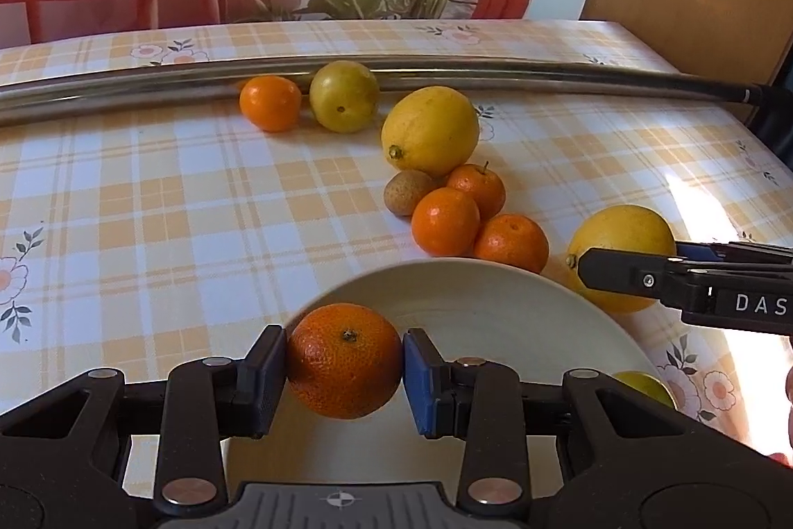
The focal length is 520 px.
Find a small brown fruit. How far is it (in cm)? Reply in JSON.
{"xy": [407, 190], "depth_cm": 28.0}
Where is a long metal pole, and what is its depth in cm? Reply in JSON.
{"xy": [142, 89], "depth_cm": 32.1}
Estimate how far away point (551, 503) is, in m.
0.056
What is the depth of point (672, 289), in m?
0.177
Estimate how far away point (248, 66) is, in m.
0.339
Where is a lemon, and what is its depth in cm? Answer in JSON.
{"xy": [431, 130], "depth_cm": 28.5}
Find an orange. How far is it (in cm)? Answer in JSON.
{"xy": [343, 359], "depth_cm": 13.3}
